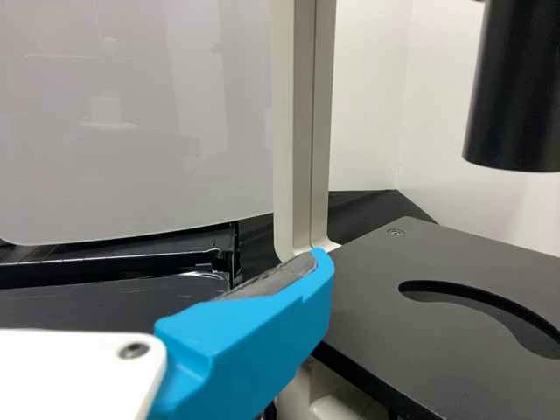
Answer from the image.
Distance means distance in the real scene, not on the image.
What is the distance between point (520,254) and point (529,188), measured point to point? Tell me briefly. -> The distance separating point (520,254) and point (529,188) is roughly 12.6 inches.
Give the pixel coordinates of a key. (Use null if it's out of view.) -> null
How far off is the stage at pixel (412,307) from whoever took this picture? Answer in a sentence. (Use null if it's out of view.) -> The stage at pixel (412,307) is at a depth of 8.1 inches.
